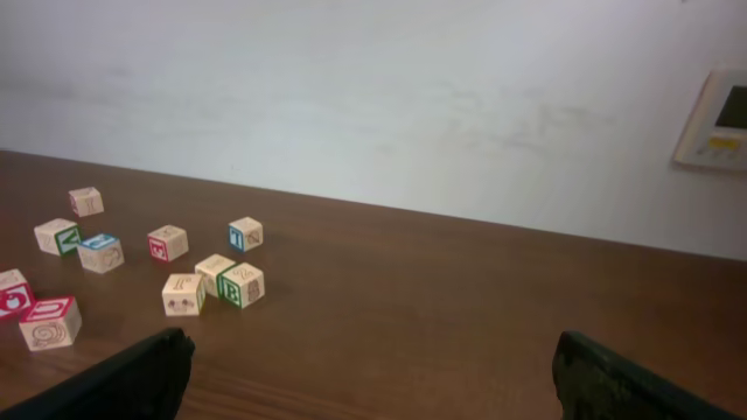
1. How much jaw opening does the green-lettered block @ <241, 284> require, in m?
0.051 m
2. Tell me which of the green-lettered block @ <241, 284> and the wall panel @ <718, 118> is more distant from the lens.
the wall panel
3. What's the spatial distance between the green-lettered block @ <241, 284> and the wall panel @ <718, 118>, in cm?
64.2 cm
